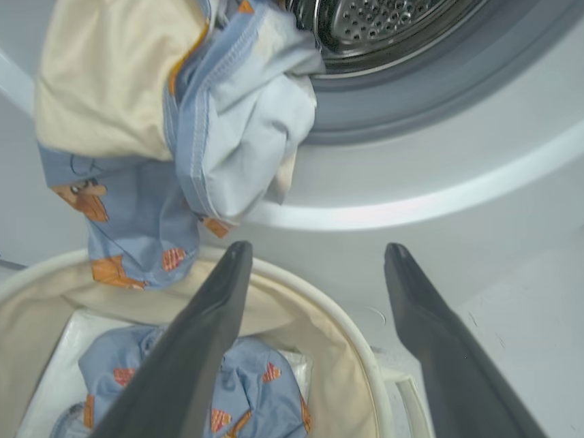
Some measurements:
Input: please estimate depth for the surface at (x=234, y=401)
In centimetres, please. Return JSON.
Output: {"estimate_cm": 31.2}
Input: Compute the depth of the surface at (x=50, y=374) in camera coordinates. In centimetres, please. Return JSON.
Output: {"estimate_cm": 29.5}
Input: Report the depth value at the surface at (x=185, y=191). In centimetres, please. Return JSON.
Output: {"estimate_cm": 21.9}
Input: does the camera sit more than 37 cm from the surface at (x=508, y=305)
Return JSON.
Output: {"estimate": true}
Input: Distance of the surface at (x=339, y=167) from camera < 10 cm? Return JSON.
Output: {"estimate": false}
